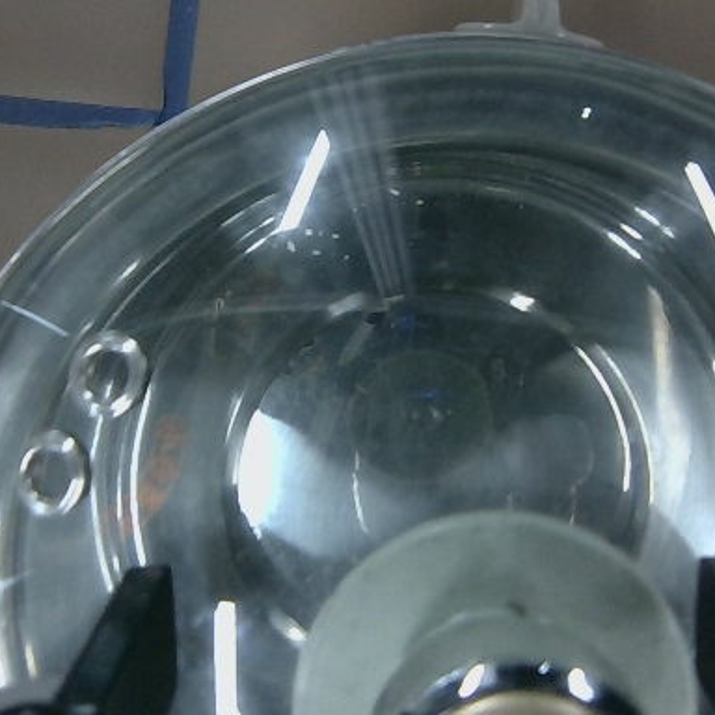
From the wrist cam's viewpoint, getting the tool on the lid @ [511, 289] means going up.
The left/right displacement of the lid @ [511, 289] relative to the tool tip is 0.03 m right.
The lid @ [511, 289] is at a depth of 0.27 m.
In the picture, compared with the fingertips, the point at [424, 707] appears lower.
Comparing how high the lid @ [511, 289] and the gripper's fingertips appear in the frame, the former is higher.
